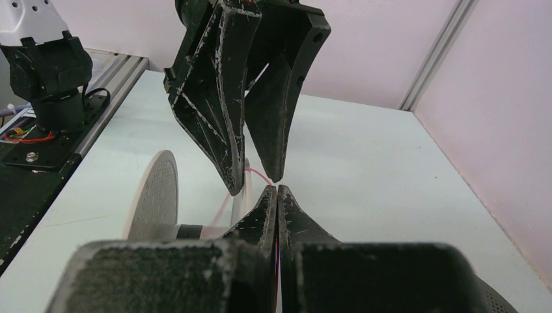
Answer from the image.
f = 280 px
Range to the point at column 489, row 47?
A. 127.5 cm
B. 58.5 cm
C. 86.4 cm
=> B. 58.5 cm
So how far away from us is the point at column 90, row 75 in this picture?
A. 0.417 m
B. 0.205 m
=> A. 0.417 m
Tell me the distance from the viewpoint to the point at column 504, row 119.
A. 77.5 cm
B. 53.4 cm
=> B. 53.4 cm
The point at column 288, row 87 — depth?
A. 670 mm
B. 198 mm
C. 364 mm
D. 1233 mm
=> B. 198 mm
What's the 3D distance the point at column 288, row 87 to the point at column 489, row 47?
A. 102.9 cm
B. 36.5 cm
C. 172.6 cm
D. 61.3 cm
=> D. 61.3 cm
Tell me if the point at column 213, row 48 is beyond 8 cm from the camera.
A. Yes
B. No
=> A. Yes
